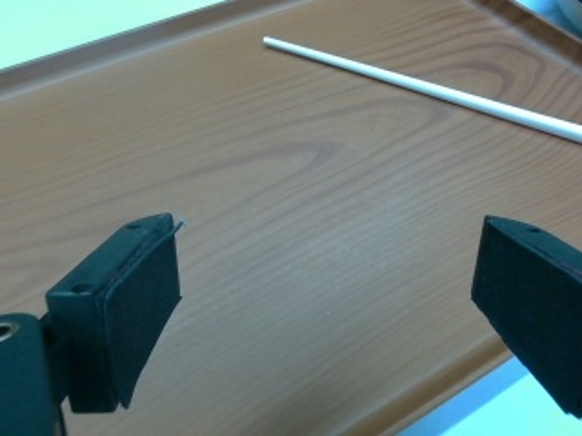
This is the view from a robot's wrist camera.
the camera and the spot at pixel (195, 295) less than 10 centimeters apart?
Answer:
No.
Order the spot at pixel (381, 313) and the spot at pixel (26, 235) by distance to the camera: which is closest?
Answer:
The spot at pixel (381, 313).
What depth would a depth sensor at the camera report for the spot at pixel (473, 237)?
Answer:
17.4 centimeters.
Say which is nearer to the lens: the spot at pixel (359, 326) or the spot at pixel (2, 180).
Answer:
The spot at pixel (359, 326).
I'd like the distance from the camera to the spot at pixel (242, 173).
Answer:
19.7 centimeters.
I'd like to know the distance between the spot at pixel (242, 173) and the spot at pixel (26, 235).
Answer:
10.4 centimeters.
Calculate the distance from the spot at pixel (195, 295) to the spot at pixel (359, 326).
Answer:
6.7 centimeters.
